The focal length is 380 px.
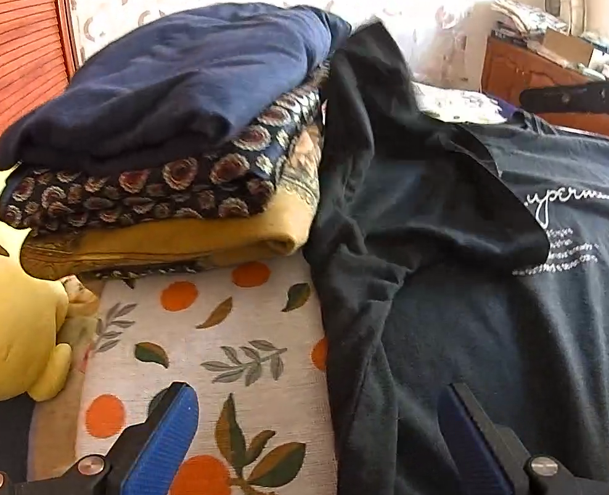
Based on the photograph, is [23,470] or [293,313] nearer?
[293,313]

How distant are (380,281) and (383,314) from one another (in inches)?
1.03

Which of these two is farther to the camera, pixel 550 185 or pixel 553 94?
pixel 550 185

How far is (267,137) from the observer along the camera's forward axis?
0.154 m

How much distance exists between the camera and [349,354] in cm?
14.5

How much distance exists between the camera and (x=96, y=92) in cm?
16.2

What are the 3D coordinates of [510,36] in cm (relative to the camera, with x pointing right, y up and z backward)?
(112.0, 123.3, -168.2)

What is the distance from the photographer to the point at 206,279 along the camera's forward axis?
194 millimetres

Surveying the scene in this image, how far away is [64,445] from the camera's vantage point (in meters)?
0.330

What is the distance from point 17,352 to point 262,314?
0.364 meters

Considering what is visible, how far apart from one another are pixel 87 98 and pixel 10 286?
31.7 centimetres

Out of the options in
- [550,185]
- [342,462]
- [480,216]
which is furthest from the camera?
[550,185]

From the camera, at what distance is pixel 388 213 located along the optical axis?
0.758ft

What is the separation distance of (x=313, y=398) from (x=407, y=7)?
2128mm

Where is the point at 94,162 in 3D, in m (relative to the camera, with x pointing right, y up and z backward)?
(-0.098, 0.042, -0.157)

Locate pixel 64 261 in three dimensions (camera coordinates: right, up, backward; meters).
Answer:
(-0.132, -0.003, -0.180)

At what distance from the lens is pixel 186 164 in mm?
148

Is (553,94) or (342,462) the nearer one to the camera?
(342,462)

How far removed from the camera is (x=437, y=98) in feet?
4.158

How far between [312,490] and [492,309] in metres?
0.128

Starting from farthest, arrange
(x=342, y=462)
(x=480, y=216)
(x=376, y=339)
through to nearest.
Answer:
(x=480, y=216) → (x=376, y=339) → (x=342, y=462)

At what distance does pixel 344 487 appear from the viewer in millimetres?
105

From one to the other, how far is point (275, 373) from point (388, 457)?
6.2cm
